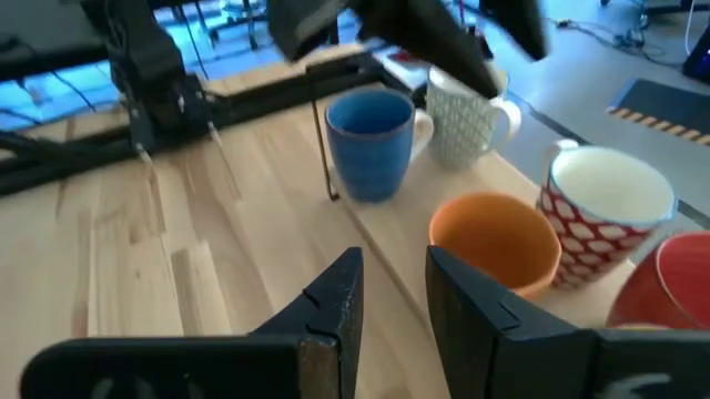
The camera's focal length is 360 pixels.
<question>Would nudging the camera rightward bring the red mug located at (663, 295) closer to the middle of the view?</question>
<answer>yes</answer>
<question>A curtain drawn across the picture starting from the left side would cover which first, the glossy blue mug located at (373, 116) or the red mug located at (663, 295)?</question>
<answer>the glossy blue mug</answer>
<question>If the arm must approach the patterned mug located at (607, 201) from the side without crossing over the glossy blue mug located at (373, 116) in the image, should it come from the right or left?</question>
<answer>right</answer>
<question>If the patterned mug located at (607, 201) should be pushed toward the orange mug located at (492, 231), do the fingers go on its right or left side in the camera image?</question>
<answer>right</answer>
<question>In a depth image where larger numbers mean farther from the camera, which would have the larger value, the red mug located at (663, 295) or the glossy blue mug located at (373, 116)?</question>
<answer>the glossy blue mug</answer>
